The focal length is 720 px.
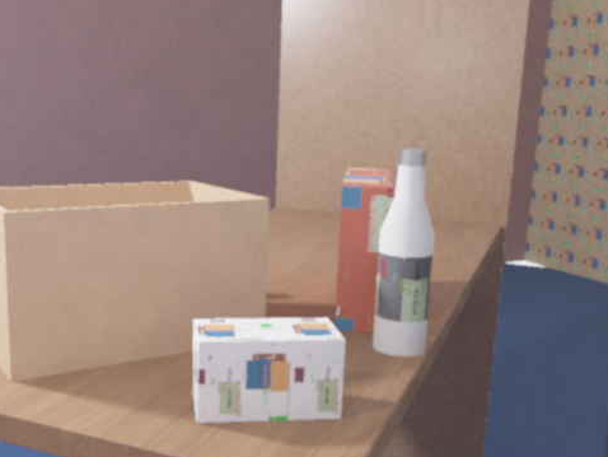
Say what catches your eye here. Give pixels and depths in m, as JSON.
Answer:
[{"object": "box", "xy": [360, 246], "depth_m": 0.891}, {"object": "bottle", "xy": [405, 264], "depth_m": 0.811}]

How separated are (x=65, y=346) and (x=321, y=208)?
1.313 m

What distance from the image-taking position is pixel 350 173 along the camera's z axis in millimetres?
1041

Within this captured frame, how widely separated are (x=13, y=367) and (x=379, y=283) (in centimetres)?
40.9

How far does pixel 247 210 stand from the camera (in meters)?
0.820

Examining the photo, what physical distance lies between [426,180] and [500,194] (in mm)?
182

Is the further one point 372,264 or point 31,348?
point 372,264

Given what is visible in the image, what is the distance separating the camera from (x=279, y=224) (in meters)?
1.718

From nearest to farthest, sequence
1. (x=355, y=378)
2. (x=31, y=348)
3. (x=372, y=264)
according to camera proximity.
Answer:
(x=31, y=348)
(x=355, y=378)
(x=372, y=264)

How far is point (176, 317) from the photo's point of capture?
30.99 inches

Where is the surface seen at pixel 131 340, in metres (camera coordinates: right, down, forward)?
(-0.185, 0.121, 0.759)

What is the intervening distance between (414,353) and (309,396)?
22.7 centimetres

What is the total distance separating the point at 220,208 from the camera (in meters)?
0.799

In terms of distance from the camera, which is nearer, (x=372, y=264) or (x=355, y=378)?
(x=355, y=378)

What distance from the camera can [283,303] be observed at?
3.361 feet

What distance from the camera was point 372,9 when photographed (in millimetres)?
1867

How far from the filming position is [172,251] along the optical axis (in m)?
0.772

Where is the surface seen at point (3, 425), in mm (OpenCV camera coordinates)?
(-270, 177, 620)
